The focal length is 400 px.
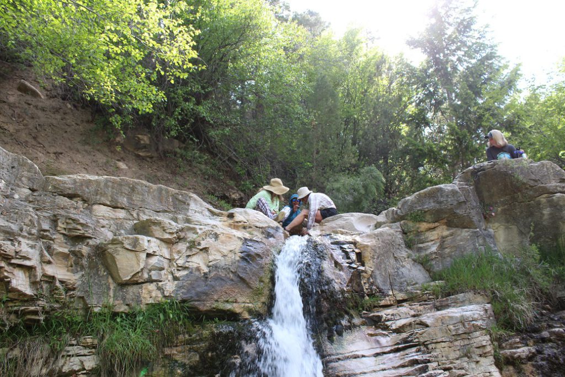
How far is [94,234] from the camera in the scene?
18.4ft

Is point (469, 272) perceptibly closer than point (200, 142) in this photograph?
Yes

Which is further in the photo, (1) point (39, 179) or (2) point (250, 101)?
(2) point (250, 101)

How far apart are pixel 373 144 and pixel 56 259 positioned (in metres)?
13.0

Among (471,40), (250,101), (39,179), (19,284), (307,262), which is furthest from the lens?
(471,40)

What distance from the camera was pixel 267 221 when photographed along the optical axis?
7383 millimetres

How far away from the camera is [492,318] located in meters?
6.12

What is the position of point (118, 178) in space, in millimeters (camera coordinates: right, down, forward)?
(-2592, -157, 6363)

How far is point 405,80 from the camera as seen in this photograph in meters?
17.7

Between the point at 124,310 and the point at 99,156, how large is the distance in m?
6.88

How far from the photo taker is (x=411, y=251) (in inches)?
307

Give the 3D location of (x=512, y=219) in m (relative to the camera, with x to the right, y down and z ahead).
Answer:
(4.46, 0.60, 7.83)

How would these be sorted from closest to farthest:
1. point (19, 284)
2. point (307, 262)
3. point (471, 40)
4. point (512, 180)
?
point (19, 284) → point (307, 262) → point (512, 180) → point (471, 40)

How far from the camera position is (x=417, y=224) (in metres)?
8.05

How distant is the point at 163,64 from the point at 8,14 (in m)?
4.59

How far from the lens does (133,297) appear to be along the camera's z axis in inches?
210

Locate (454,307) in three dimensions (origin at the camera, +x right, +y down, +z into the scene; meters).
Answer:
(2.69, 1.87, 6.31)

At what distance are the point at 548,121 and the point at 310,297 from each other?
31.1ft

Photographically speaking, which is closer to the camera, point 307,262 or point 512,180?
point 307,262

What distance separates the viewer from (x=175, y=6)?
1020cm

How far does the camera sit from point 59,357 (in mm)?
4641

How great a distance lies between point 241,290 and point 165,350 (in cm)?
129

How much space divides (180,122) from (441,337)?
33.2ft
